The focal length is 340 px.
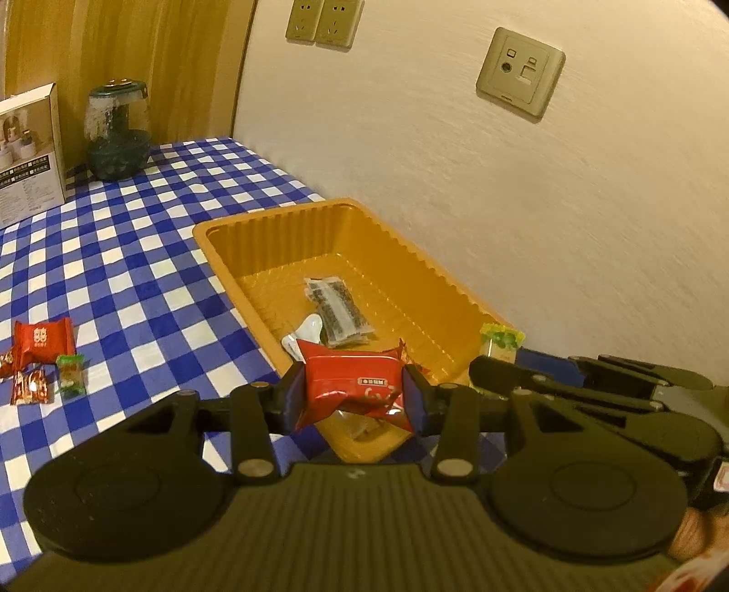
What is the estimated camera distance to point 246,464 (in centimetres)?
6.1

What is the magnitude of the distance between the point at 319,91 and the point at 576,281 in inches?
18.11

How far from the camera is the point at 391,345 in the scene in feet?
1.112

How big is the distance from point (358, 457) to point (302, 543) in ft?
0.494

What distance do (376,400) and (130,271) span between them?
327mm

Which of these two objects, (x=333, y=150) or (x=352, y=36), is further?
(x=333, y=150)

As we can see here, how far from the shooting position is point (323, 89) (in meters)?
0.475

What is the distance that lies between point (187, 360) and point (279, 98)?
499 millimetres

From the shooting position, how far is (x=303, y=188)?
1.803 feet

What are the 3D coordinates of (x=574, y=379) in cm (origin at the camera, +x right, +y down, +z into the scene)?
(12.7, 5.4, 16.3)

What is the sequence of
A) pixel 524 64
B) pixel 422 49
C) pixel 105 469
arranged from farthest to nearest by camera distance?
pixel 422 49 → pixel 524 64 → pixel 105 469

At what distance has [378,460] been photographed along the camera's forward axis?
0.183 meters

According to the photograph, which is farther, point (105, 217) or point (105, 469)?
point (105, 217)

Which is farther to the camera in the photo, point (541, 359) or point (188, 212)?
point (188, 212)

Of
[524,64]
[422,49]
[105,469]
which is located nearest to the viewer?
[105,469]

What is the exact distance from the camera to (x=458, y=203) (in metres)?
0.395

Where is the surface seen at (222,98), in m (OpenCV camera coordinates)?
(-0.284, -0.403, 0.607)

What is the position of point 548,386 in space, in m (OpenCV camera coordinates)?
(0.090, 0.046, 0.135)

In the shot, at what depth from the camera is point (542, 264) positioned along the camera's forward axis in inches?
13.49

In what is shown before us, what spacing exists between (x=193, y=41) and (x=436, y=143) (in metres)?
0.513

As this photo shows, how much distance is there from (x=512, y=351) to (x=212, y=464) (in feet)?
0.718

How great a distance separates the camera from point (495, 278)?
1.286ft

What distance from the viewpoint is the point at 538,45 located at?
24.9cm
